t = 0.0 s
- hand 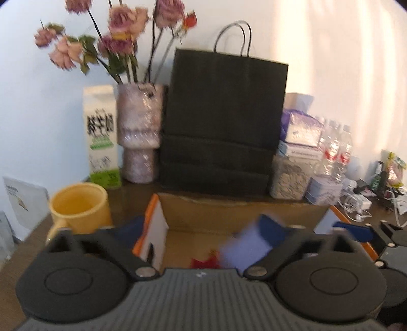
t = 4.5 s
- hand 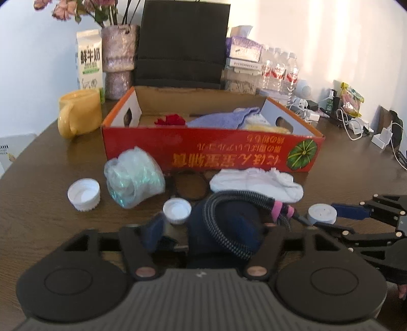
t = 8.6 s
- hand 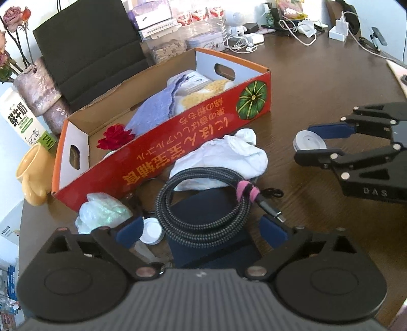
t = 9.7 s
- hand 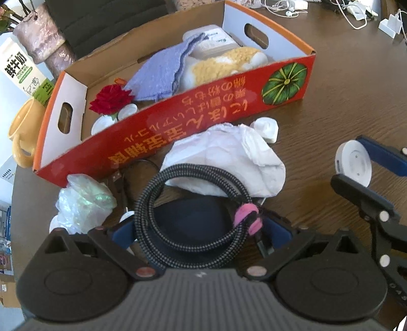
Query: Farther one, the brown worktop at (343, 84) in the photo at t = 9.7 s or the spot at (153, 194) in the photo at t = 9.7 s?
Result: the brown worktop at (343, 84) in the photo at t = 9.7 s
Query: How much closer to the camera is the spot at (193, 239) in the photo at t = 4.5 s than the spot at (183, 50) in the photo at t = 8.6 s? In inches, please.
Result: 12.7 inches
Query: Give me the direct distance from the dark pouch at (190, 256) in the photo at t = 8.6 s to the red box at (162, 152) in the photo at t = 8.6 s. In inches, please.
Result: 5.0 inches
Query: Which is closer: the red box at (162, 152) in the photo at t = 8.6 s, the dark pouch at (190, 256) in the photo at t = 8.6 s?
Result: the dark pouch
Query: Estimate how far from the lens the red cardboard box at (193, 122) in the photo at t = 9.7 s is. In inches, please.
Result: 7.2 inches
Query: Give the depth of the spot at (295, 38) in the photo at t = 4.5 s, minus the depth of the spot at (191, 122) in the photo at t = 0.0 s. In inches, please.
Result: 5.7 inches
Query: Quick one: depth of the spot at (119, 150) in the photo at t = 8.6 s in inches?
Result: 7.5 inches
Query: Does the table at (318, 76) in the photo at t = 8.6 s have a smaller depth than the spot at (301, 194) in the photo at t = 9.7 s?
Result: no
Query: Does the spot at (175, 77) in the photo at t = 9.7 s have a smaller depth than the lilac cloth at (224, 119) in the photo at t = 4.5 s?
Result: yes
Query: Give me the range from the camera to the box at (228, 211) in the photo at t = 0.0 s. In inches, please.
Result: 11.8 inches
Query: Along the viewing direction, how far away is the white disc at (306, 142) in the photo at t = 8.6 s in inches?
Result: 7.4 inches
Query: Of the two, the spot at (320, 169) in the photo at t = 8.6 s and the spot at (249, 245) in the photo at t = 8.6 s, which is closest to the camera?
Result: the spot at (249, 245) in the photo at t = 8.6 s
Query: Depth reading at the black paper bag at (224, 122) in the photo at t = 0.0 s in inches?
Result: 15.8 inches
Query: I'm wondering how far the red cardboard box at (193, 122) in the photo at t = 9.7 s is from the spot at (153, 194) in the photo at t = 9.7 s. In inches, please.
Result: 3.2 inches
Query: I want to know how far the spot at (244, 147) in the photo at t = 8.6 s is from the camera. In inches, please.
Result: 8.3 inches
